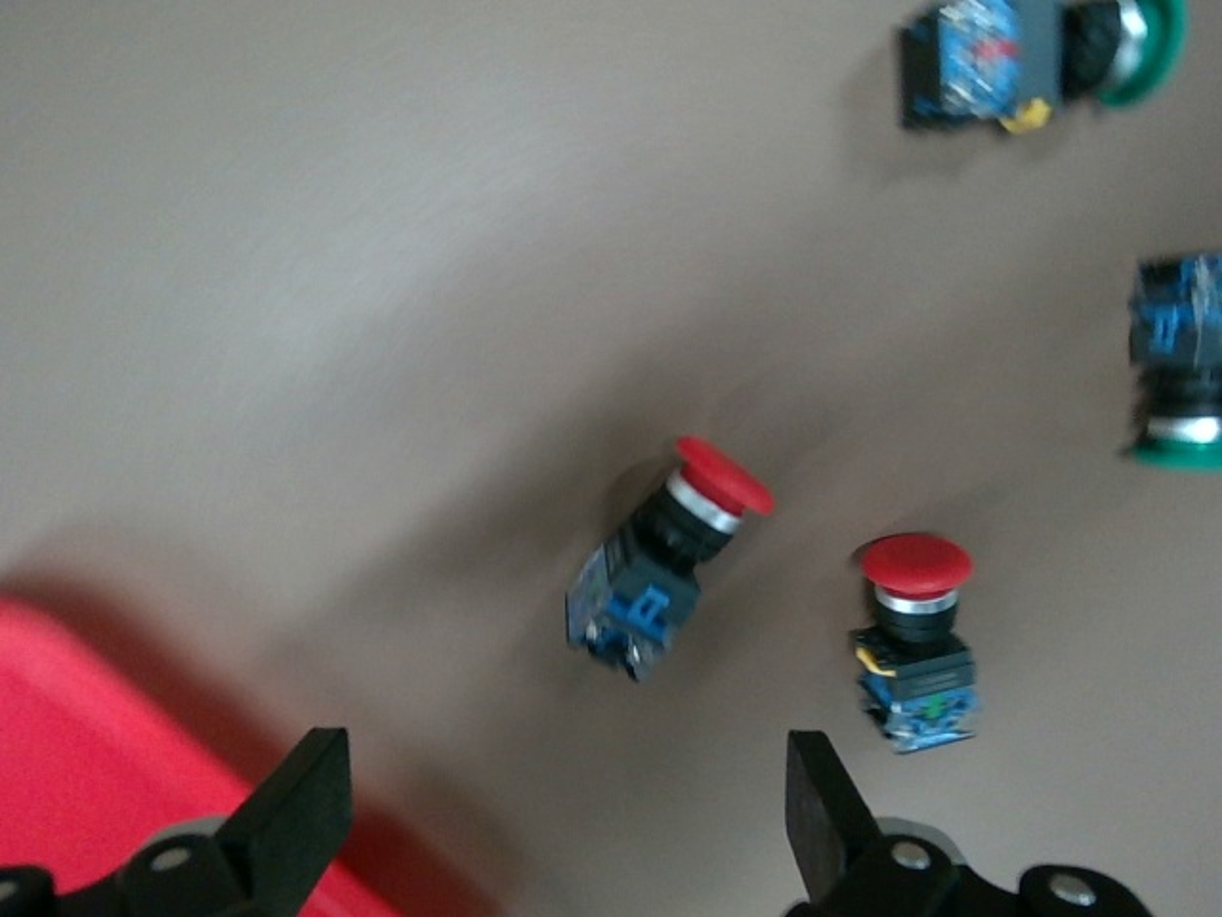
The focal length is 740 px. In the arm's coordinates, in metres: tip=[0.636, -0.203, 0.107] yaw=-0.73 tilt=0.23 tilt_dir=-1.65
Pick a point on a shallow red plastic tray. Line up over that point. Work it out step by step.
Shallow red plastic tray: at (100, 768)
Going straight down, the gripper lands at: (545, 558)
Gap right in the image: about -0.159 m
Gap up in the image: about -0.063 m
Image right, in the arm's axes = (cos(yaw), sin(yaw)) = (cos(-0.73), sin(-0.73)) = (0.745, -0.667)
Image up, in the arm's axes = (-sin(yaw), cos(yaw)) = (0.667, 0.745)
Move = gap right * image right + gap up * image up = -0.159 * (0.745, -0.667) + (-0.063) * (0.667, 0.745) = (-0.160, 0.059) m
New position = tip + move = (0.636, -0.203) + (-0.160, 0.059) = (0.476, -0.144) m
Distance to move = sqrt((-0.160)^2 + 0.059^2) = 0.171 m
Already lined up (within 0.02 m)? 0.171 >= 0.02, so no
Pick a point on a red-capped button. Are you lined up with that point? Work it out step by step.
Red-capped button: at (919, 564)
Going straight down, the gripper lands at: (545, 558)
Gap right in the image: about 0.136 m
Gap up in the image: about -0.005 m
Image right, in the arm's axes = (cos(yaw), sin(yaw)) = (cos(-0.73), sin(-0.73)) = (0.745, -0.667)
Image up, in the arm's axes = (-sin(yaw), cos(yaw)) = (0.667, 0.745)
Move = gap right * image right + gap up * image up = 0.136 * (0.745, -0.667) + (-0.005) * (0.667, 0.745) = (0.098, -0.094) m
New position = tip + move = (0.636, -0.203) + (0.098, -0.094) = (0.734, -0.297) m
Distance to move = sqrt(0.098^2 + (-0.094)^2) = 0.136 m
Lined up (within 0.02 m)? 0.136 >= 0.02, so no
